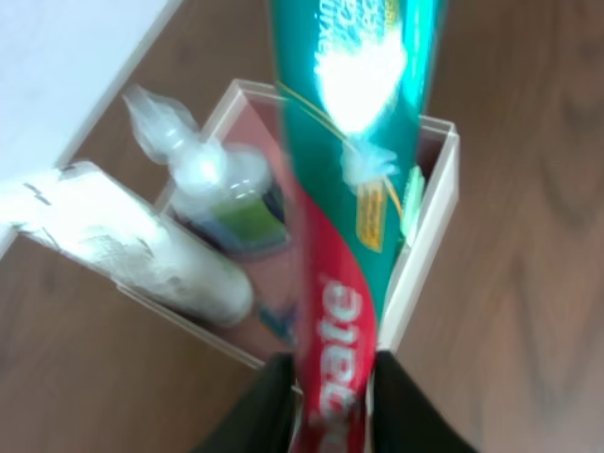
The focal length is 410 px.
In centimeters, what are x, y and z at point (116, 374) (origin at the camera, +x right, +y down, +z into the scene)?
(-16.9, 13.5, 38.0)

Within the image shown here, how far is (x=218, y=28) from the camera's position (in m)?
0.551

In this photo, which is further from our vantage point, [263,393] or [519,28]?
[519,28]

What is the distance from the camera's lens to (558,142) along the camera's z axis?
1.094ft

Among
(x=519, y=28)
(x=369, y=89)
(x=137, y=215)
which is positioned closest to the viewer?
(x=369, y=89)

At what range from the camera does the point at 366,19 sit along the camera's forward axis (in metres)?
0.061

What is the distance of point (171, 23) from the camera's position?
23.24 inches

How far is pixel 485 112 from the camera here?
0.369m

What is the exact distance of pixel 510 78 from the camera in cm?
37.4

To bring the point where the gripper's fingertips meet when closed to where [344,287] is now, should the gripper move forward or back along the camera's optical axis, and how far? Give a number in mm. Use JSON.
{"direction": "back", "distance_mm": 21}

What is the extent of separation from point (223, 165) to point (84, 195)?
0.341 ft

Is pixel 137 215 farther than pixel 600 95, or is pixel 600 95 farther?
pixel 600 95

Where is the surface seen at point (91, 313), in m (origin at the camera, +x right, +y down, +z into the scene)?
(-0.211, 0.088, 0.418)

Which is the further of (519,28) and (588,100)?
(519,28)

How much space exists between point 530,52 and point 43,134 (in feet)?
1.771

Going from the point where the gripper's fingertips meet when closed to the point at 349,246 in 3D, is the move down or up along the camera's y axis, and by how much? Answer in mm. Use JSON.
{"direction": "up", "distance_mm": 31}

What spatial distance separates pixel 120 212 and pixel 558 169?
32.5 centimetres

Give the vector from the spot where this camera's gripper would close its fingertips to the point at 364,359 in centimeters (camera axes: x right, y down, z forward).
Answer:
(0.8, -0.8, -1.5)

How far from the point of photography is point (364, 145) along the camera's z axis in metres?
0.067

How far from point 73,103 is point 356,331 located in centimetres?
55.3

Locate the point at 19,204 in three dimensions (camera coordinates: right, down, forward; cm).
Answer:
(-13.1, -1.0, 19.4)

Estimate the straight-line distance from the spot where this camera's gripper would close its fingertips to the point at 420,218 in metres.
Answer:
0.180

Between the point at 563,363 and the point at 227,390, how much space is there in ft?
0.831

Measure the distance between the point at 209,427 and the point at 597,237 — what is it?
1.100 feet

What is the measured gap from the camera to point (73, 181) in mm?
188

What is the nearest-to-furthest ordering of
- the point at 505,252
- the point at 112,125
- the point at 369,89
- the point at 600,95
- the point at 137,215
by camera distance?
the point at 369,89 < the point at 137,215 < the point at 505,252 < the point at 600,95 < the point at 112,125

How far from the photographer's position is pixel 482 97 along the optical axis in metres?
0.376
